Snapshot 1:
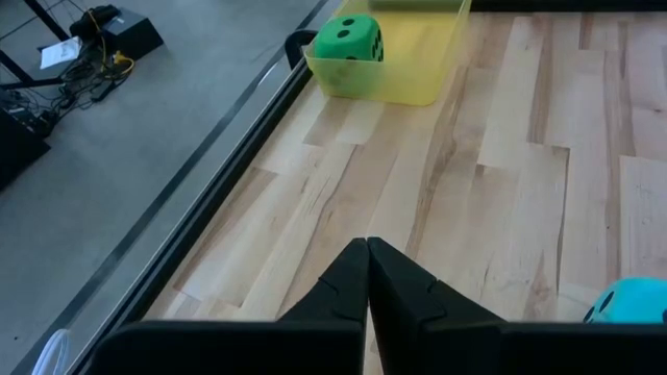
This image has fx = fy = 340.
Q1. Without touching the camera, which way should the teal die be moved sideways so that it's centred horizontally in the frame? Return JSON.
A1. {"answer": "left"}

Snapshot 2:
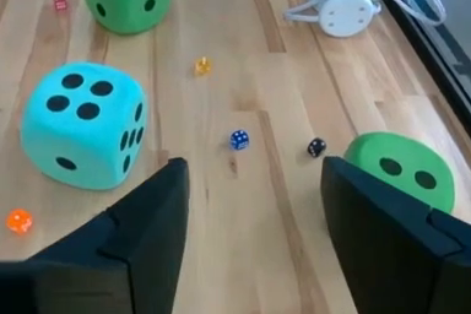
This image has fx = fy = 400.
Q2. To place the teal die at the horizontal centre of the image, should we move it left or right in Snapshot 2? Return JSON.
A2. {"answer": "right"}

